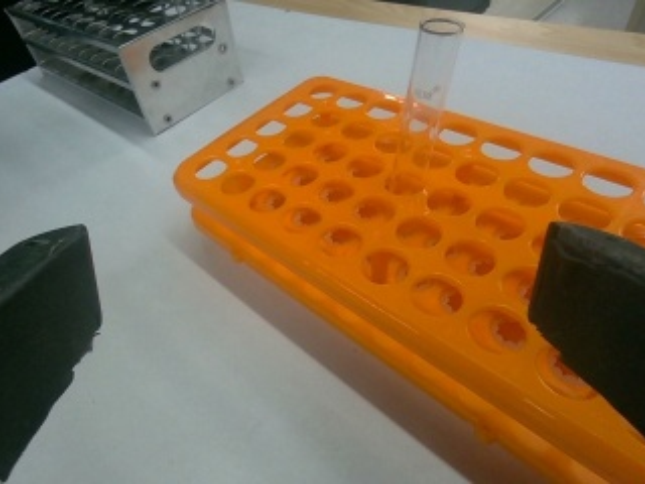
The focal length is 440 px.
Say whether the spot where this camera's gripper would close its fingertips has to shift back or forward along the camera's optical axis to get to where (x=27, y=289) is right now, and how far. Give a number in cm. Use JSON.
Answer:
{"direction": "back", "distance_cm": 5.0}

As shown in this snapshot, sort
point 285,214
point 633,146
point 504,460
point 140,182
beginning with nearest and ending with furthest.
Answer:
point 504,460 < point 285,214 < point 633,146 < point 140,182

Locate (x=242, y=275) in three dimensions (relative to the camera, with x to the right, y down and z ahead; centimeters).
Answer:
(-4.4, 1.8, 23.9)

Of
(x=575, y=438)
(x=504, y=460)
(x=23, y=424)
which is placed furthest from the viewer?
(x=504, y=460)

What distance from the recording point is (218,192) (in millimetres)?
213

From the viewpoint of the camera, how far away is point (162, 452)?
17.7cm

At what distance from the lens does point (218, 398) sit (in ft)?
0.628

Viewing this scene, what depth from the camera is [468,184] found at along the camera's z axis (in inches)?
8.22

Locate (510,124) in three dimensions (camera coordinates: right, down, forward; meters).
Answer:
(0.126, -0.079, 0.307)

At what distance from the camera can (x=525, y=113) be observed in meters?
0.312

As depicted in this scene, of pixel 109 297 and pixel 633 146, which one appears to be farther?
pixel 633 146

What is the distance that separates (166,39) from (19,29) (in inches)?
9.10

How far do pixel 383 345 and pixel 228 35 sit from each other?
30.3 centimetres

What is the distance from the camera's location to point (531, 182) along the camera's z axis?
19.5 centimetres

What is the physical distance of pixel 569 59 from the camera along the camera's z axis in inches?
13.93

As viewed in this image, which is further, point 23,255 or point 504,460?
point 504,460

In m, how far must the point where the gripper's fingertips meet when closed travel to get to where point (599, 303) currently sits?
0.060

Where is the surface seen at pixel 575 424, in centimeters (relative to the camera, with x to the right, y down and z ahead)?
(6.9, 5.0, 12.7)

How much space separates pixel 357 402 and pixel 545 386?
76mm

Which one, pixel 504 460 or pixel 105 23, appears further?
pixel 105 23

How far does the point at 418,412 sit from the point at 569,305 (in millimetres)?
117

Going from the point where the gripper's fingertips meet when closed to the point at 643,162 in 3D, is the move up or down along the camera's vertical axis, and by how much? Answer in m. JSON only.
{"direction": "up", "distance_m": 0.052}

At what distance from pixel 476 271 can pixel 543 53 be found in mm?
277

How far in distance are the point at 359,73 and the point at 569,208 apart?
244mm

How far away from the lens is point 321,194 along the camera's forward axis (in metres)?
0.207

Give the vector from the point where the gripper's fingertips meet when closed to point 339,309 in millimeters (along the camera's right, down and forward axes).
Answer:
(9, 22, 72)

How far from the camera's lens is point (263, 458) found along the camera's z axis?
17.3 centimetres
